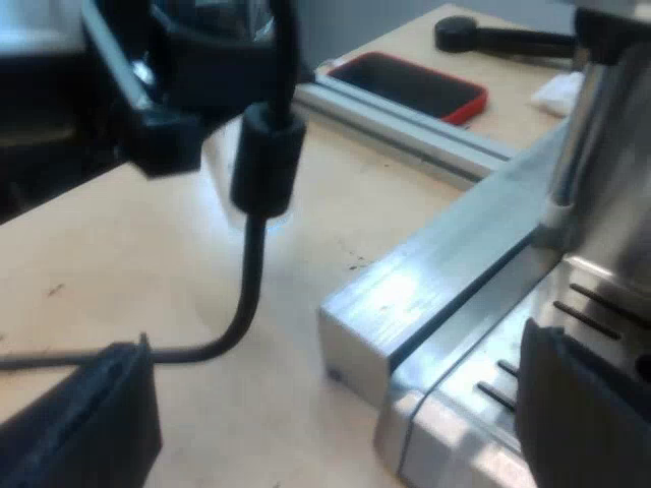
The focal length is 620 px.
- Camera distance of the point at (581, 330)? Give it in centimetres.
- 28.5 centimetres.
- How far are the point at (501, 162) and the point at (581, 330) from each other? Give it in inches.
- 7.2 inches.
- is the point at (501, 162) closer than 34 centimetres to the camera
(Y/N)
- N.
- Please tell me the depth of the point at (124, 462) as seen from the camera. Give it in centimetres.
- 9.4 centimetres.
